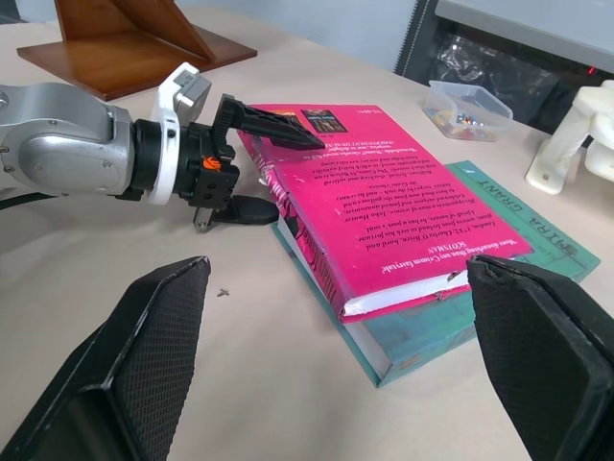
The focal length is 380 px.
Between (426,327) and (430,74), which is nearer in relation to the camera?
(426,327)

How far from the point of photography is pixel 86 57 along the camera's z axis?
52.2cm

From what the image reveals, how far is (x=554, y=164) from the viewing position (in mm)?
539

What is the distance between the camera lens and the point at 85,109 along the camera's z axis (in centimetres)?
22.6

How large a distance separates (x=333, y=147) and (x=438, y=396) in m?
0.220

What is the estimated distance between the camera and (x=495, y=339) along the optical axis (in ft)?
0.278

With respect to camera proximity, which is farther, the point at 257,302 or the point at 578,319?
the point at 257,302

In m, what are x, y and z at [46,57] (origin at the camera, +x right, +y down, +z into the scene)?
(-0.340, -0.230, 0.500)

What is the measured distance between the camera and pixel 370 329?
0.783ft

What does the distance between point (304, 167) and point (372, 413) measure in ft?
0.621

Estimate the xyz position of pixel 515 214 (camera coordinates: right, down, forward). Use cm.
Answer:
(22.7, -1.6, 39.6)

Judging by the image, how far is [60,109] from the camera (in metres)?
0.213

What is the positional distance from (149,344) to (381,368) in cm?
19.8

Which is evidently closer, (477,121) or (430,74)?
(477,121)

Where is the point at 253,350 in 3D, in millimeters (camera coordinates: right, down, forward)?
(-30, 78, 245)

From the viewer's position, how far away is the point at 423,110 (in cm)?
61.6

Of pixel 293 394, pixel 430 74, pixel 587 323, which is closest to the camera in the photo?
pixel 587 323

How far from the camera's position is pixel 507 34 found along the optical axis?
2.480 feet

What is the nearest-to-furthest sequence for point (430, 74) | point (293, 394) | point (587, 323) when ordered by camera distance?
point (587, 323), point (293, 394), point (430, 74)

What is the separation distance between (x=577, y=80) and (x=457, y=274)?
2.975 feet

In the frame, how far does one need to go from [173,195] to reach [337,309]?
196mm

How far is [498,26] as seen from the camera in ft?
2.491
